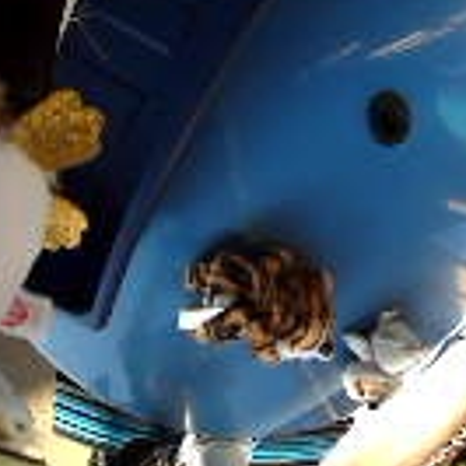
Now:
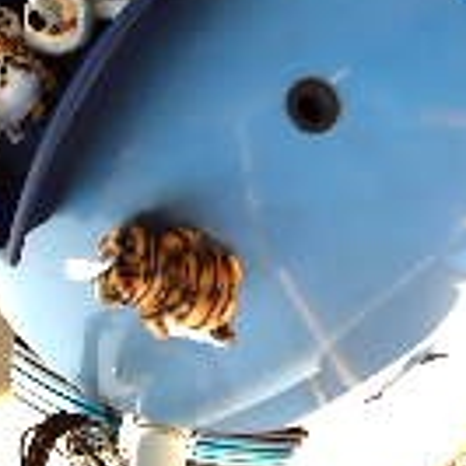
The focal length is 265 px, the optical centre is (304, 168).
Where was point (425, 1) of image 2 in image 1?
out of view
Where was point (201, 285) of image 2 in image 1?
[312, 306]
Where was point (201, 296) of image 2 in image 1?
[314, 317]
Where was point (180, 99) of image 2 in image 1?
[267, 114]
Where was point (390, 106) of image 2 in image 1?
[447, 116]
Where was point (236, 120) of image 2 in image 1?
[323, 135]
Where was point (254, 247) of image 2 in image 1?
[337, 258]
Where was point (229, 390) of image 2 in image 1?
[303, 394]
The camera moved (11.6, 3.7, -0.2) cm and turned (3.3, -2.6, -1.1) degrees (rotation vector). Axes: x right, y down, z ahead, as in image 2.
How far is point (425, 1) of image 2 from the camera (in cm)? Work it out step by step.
Same point in image 1: out of view, so can't triangulate
Estimated depth ≈ 40.8 cm
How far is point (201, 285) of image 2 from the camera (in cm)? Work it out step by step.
Same point in image 1: (312, 306)
Lens distortion: too large to triangulate
Estimated depth ≈ 23.7 cm
